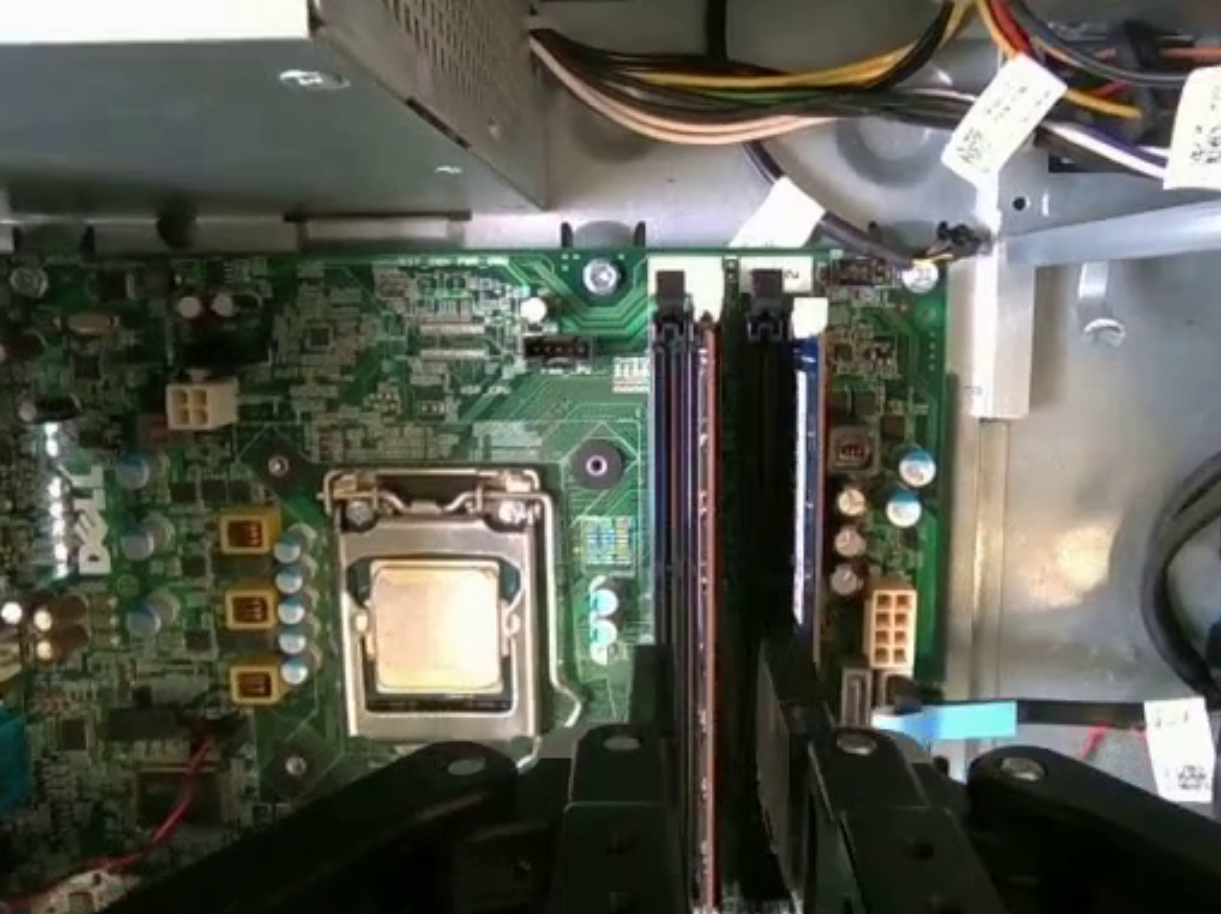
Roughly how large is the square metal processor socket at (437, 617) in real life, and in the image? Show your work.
Actual size ~ 3.3 cm
Edge pixels: (437, 560), (437, 694)
Size in the image = 694 - 560 = 134 px
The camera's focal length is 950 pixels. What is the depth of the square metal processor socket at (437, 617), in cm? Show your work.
Depth = focal length * actual size / size in the image = 950 * 3.3 / 134 = 23.4 cm
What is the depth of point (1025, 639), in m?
0.243
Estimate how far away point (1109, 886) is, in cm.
9.3
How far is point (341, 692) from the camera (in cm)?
22.8
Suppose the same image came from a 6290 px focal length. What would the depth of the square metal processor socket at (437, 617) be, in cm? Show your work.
Depth = focal length * actual size / size in the image = 6290 * 3.3 / 134 = 154.9 cm
